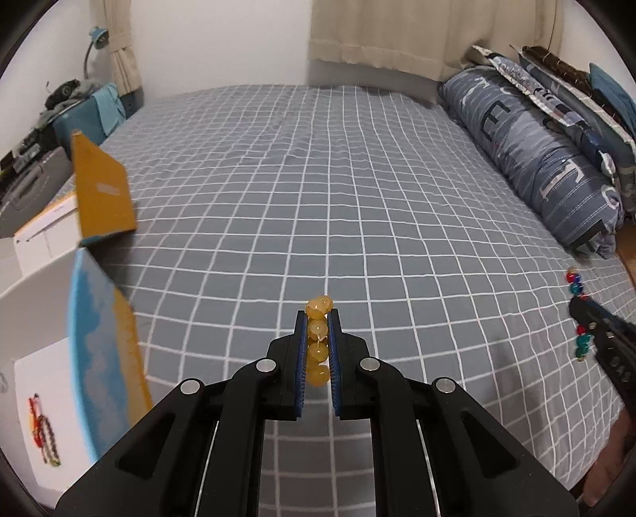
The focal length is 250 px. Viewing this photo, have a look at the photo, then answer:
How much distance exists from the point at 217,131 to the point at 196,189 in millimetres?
332

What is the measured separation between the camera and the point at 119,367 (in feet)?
0.493

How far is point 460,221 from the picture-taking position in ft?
1.314

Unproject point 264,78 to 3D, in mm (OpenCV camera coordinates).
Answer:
(-222, -787, 826)

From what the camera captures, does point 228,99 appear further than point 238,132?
Yes

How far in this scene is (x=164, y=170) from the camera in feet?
1.584

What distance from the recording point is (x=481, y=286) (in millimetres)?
295

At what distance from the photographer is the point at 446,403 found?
0.053 metres

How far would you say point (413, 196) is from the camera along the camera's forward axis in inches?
17.51

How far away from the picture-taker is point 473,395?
19.8 centimetres

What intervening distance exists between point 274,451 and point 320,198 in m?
0.376

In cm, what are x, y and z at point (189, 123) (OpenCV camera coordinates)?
(-44.0, -47.3, 66.4)

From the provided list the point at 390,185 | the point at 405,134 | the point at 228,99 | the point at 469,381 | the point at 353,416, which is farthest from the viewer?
the point at 228,99

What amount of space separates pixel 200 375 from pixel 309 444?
0.409 ft

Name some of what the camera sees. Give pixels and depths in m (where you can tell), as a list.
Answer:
- bed [318,179]: 0.459 m
- yellow bracelet [318,341]

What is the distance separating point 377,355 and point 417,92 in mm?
1131

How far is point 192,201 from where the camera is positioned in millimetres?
396

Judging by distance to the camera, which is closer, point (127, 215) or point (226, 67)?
point (127, 215)
